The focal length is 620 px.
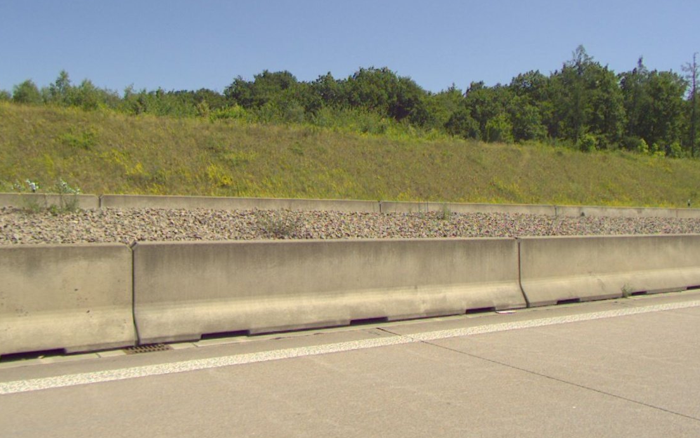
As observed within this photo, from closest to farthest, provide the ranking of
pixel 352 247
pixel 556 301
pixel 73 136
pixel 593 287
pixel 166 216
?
pixel 352 247 → pixel 166 216 → pixel 556 301 → pixel 593 287 → pixel 73 136

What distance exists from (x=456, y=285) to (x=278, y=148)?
3144 centimetres

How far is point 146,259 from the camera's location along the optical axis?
6.44 m

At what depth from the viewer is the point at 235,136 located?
127 feet

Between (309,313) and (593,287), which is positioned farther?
(593,287)

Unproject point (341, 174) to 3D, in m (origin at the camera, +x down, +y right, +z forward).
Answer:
(-2.69, -0.63, 39.81)

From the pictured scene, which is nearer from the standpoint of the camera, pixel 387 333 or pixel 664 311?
pixel 387 333

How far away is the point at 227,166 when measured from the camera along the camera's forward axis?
1396 inches

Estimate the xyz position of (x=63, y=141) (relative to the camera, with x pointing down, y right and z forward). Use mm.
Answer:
(-3839, -14932, 31061)

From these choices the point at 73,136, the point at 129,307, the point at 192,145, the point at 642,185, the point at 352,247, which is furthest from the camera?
the point at 642,185

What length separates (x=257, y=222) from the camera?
31.0 ft

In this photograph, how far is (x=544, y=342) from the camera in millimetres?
7129

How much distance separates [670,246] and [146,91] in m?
60.5

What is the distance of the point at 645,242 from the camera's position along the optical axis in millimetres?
12315

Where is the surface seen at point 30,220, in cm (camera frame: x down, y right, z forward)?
(2, -418, 776)

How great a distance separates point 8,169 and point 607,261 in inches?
1030

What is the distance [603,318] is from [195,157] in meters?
29.2

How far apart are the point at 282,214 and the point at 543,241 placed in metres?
4.20

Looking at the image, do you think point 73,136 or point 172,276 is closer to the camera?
point 172,276

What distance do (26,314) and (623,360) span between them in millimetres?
5777

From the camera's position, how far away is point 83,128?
107ft

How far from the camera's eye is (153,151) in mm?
33690

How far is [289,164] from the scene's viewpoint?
126ft
